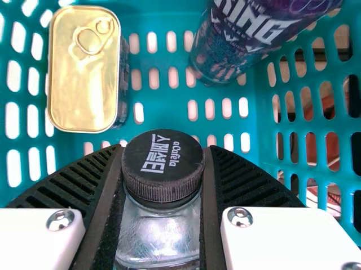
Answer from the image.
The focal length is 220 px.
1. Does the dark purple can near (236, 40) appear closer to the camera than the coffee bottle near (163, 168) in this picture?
no
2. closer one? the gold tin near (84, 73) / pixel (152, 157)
pixel (152, 157)
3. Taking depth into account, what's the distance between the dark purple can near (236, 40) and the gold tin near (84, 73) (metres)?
0.122 metres
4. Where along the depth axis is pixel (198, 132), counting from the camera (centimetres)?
23.1 centimetres
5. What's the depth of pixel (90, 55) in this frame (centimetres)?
17.6 centimetres
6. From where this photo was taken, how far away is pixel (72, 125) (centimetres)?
17.6 centimetres
